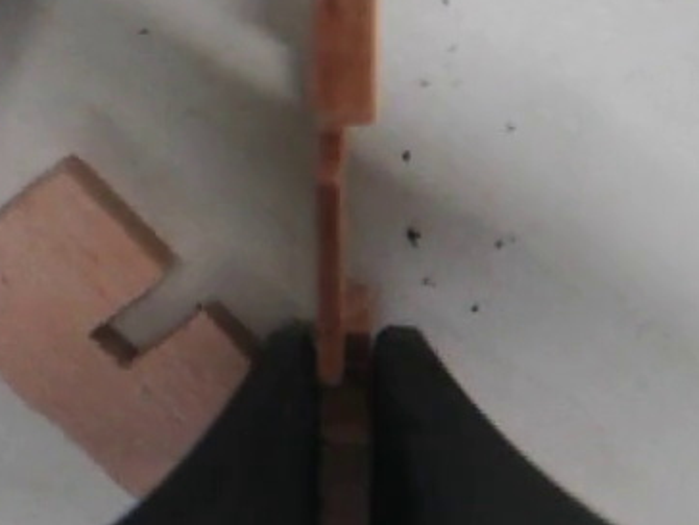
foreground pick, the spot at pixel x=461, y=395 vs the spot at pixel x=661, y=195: the spot at pixel x=461, y=395
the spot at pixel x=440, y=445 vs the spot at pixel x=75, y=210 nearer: the spot at pixel x=440, y=445
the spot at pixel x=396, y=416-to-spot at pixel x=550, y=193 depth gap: 2.9 centimetres
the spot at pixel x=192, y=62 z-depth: 10.8 centimetres
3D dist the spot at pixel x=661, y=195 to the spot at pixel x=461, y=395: 4.7 centimetres
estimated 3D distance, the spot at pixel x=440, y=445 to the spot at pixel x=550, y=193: 4.7 centimetres
